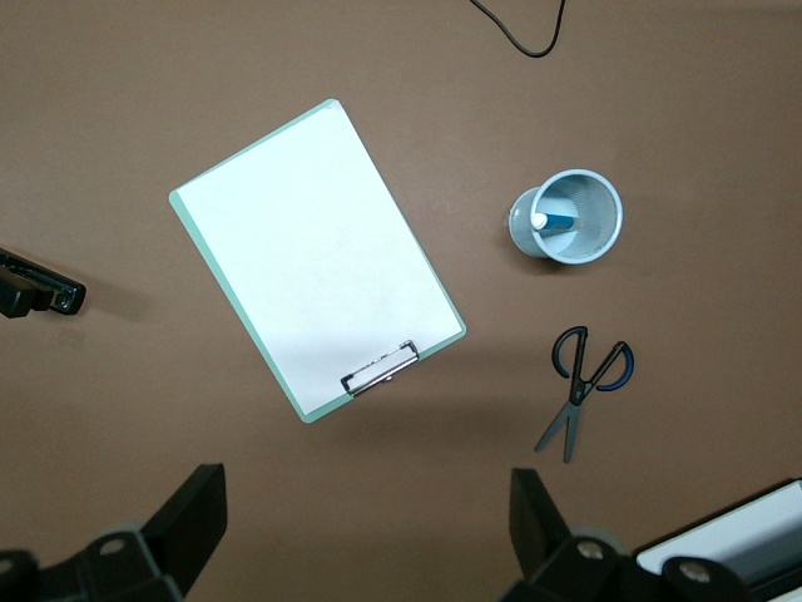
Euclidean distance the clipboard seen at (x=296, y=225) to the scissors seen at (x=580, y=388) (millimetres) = 381
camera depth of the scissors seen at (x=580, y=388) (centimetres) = 56.8
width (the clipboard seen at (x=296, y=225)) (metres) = 0.220
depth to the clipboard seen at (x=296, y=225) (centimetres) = 55.3
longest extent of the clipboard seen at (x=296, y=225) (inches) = 12.1
